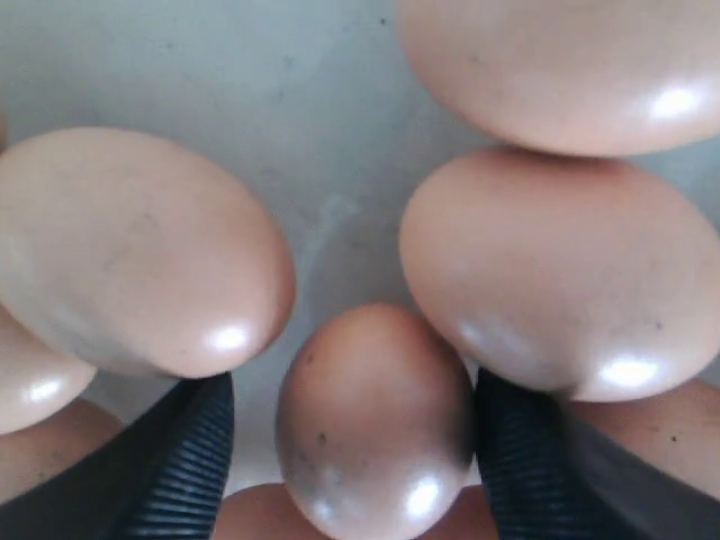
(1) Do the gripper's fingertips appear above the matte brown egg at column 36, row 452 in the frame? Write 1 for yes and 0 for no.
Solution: 1.
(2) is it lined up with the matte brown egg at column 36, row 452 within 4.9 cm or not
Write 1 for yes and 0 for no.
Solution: 0
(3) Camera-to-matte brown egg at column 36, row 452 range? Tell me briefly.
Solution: About 12.8 cm.
